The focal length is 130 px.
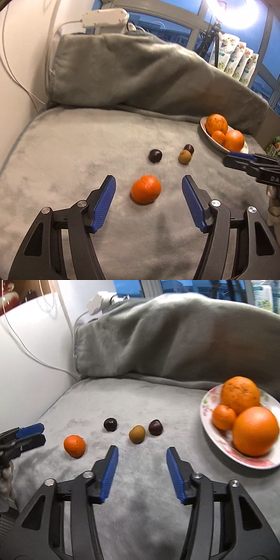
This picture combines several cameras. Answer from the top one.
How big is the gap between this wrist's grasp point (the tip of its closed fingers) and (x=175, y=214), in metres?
0.082

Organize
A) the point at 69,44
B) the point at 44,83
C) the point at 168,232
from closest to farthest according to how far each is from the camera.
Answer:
1. the point at 168,232
2. the point at 69,44
3. the point at 44,83

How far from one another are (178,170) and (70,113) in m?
0.275

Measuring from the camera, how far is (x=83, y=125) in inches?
10.50

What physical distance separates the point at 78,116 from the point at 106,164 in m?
0.156

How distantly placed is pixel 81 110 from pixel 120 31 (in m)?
0.223

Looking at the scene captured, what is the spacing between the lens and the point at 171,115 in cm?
38.6

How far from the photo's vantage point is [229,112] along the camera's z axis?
0.393 m

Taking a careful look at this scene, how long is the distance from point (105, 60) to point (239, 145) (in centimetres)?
39.3

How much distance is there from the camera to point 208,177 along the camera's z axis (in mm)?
228

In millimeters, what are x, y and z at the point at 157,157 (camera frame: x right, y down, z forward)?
(31, 31, 227)

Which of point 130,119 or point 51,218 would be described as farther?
point 130,119

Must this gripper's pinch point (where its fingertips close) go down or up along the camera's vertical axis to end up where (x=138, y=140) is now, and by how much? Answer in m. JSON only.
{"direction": "up", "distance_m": 0.037}

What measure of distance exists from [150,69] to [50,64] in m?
0.242

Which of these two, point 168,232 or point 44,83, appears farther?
point 44,83

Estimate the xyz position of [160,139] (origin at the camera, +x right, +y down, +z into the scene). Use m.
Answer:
(0.044, -0.002, 0.288)

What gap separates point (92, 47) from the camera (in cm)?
24.2

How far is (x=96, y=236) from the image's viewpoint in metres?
0.116

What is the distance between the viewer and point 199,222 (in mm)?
62

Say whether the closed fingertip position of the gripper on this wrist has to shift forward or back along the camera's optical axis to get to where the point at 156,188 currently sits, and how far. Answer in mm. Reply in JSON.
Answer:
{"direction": "forward", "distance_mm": 30}

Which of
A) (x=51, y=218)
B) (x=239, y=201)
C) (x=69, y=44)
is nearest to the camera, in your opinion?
(x=51, y=218)

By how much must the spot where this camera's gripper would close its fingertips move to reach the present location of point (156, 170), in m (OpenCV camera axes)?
(0.018, 0.014, 0.089)

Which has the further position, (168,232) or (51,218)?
(168,232)

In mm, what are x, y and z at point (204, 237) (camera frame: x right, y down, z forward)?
(87, 136, 130)

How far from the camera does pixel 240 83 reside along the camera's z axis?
0.325 m

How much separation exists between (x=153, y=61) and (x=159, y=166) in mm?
237

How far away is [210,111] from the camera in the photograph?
38.9cm
